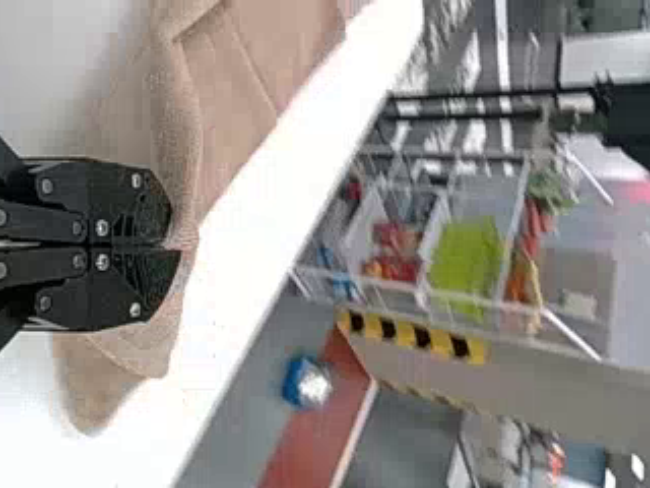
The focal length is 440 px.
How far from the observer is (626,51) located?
234.71 inches

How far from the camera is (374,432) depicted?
3274 mm

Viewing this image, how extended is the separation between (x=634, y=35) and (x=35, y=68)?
24.896 ft

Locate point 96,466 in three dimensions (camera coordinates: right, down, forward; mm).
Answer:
(-197, 192, 379)

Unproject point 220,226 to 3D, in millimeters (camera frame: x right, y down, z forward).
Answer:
(-112, -19, 473)

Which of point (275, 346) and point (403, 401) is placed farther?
point (403, 401)

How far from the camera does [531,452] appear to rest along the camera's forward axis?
9603mm

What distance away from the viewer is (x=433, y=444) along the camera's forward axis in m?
4.81

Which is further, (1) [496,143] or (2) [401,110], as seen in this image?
(1) [496,143]

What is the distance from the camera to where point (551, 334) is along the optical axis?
1967mm

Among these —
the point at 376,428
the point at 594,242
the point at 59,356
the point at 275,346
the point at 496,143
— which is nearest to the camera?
the point at 59,356

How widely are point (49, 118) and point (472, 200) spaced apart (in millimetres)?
2131

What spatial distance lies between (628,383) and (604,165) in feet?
24.68

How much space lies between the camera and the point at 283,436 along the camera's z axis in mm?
2157

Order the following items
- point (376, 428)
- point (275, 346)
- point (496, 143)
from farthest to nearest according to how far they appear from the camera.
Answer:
1. point (496, 143)
2. point (376, 428)
3. point (275, 346)

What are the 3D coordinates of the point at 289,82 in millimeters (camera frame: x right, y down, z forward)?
(-44, -199, 541)

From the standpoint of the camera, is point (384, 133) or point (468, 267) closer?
point (468, 267)

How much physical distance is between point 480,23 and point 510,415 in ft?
12.20

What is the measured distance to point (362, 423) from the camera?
303.9 centimetres

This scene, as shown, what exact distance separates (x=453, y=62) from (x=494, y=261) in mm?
2625

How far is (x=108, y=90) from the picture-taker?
1.143ft

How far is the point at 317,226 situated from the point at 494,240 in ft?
2.57

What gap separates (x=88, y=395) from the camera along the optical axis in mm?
355
